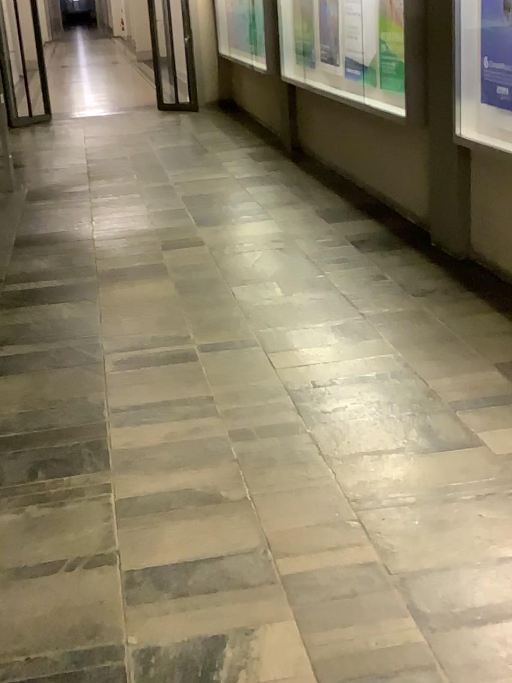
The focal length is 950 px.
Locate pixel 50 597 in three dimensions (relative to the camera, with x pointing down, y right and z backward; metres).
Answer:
(0.73, -0.59, -2.77)

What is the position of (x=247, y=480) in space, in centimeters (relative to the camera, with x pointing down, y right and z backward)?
(48, -3, -334)

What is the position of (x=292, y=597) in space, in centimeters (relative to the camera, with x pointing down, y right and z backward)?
(70, 10, -270)

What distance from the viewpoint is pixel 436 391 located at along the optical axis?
3.94m

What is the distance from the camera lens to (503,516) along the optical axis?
3.02 meters

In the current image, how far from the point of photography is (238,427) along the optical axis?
3.74 meters

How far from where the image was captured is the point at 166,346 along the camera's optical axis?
180 inches

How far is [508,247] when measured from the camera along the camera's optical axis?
502 cm

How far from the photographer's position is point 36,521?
316 centimetres

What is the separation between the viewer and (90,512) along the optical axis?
3.20 metres

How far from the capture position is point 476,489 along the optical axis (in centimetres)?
318

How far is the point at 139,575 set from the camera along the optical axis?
2850mm
